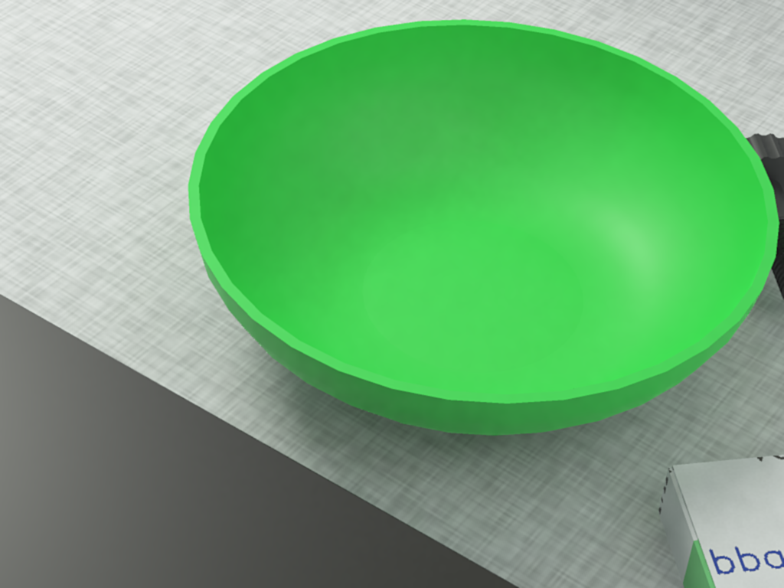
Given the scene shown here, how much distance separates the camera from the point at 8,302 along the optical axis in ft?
1.44

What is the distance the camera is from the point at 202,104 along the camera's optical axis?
0.57 m

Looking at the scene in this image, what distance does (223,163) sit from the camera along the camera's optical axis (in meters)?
0.49

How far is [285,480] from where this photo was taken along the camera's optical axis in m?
0.40

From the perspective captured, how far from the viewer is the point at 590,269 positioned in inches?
20.11

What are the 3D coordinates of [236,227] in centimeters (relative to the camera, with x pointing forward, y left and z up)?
(49.0, 4.5, 1.9)

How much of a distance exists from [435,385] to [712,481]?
0.272 feet

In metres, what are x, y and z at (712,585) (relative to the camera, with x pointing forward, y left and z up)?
(0.411, -0.077, -0.070)

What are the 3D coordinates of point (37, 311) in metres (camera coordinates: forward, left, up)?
(0.495, 0.103, -0.005)

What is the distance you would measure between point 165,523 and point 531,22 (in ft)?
0.94

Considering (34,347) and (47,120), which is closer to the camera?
(34,347)

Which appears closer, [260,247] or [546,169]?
[260,247]

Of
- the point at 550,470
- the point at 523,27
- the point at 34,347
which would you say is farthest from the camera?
the point at 523,27

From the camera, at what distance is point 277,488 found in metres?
0.40

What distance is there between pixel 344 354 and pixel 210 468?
8.7 centimetres

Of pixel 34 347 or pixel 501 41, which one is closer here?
pixel 34 347

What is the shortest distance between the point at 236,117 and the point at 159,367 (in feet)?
0.25

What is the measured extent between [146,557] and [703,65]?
30.4cm

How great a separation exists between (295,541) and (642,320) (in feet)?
0.49

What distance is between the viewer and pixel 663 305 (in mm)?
492

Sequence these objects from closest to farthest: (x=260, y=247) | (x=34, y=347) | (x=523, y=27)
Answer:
(x=34, y=347)
(x=260, y=247)
(x=523, y=27)

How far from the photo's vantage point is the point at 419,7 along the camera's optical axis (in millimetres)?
615

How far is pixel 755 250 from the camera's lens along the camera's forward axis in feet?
1.55
